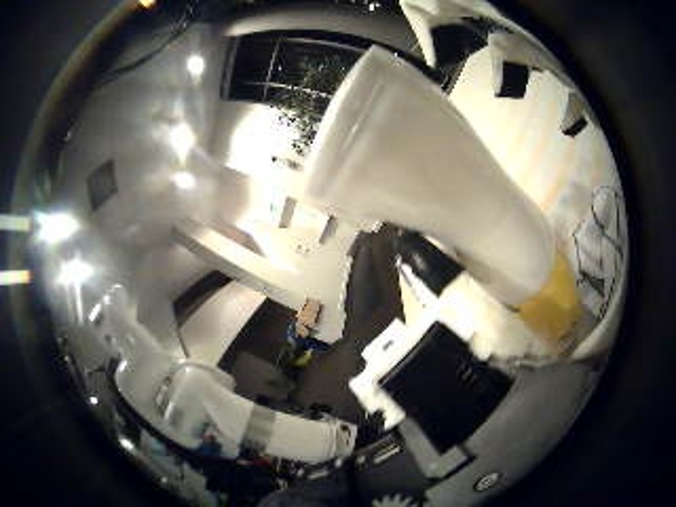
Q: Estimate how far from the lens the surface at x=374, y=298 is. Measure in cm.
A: 205.4 centimeters.
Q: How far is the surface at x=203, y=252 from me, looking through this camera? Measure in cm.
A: Around 330.1 centimeters.
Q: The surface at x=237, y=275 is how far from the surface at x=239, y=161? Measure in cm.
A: Just about 264.2 centimeters.
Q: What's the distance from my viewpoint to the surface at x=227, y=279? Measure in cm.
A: Estimated at 545.9 centimeters.
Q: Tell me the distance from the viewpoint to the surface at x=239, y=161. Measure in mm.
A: Depth: 3067 millimeters.
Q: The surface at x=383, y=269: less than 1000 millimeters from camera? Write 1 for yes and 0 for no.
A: 0
